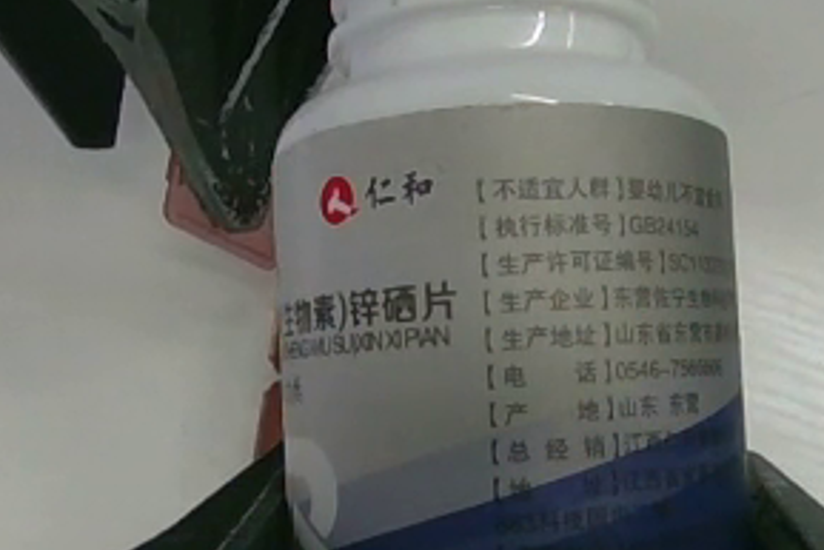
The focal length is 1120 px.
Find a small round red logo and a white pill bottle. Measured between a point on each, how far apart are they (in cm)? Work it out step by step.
Small round red logo: pixel (337, 195), depth: about 10.7 cm
White pill bottle: pixel (514, 423), depth: about 10.1 cm
Offset across the image: about 2.7 cm
Depth offset = 10.7 - 10.1 = 0.6 cm
Total distance = sqrt(offset across the image^2 + depth offset^2) = sqrt(2.7^2 + 0.6^2) = 2.8 cm
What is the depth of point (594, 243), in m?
0.10
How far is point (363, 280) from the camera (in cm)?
10.5
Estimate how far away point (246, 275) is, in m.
0.32
